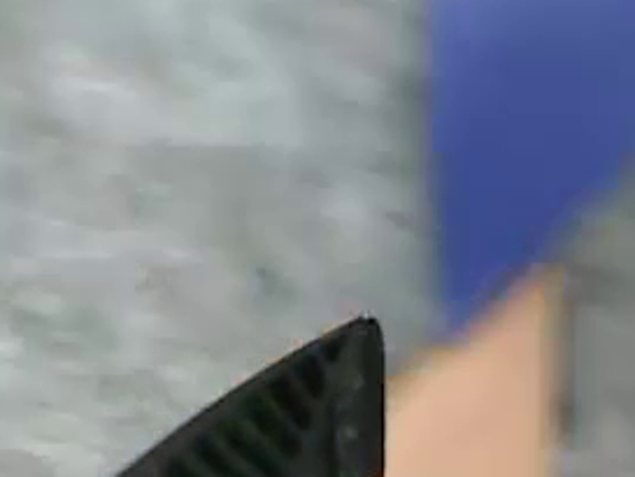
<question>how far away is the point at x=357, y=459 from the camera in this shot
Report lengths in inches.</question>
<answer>5 inches.</answer>
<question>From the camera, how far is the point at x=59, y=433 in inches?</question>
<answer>Roughly 6 inches.</answer>
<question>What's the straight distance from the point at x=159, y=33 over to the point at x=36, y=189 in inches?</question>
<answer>Estimated: 1 inch.</answer>
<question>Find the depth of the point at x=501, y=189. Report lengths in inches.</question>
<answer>5 inches, roughly.</answer>
